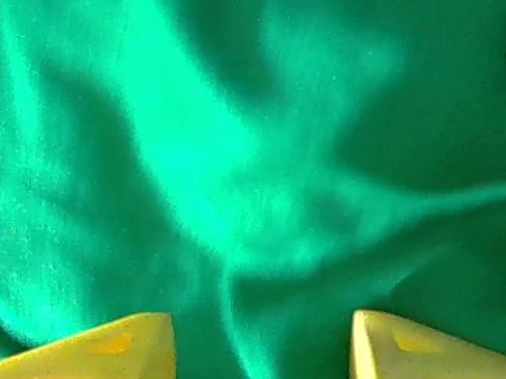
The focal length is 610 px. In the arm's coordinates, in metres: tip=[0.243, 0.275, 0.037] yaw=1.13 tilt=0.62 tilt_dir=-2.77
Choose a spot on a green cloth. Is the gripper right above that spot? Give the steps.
Green cloth: pixel (254, 46)
Going straight down, the gripper lands at: (264, 342)
Gap right in the picture ≈ 0.002 m
Gap up in the picture ≈ 0.045 m
Picture right, in the arm's axes = (cos(yaw), sin(yaw)) = (cos(1.13), sin(1.13)) = (0.427, 0.904)
Picture up, in the arm's axes = (-sin(yaw), cos(yaw)) = (-0.904, 0.427)
Move = gap right * picture right + gap up * picture up = 0.002 * (0.427, 0.904) + 0.045 * (-0.904, 0.427) = (-0.040, 0.021) m
Target = tip + move = (0.243, 0.275) + (-0.040, 0.021) = (0.203, 0.296) m
Distance to move = sqrt((-0.040)^2 + 0.021^2) = 0.045 m
Lined up (within 0.02 m)? 0.045 >= 0.02, so no
